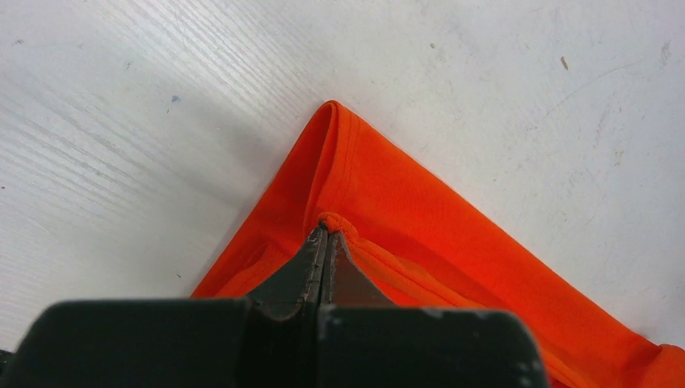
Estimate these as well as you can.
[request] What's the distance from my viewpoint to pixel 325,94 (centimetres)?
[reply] 19.8 cm
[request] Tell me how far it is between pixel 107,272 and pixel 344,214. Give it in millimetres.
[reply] 131 mm
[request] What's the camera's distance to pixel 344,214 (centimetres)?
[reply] 21.6 cm
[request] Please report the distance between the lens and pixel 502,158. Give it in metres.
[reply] 0.266 m
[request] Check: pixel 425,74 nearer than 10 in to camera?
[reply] yes
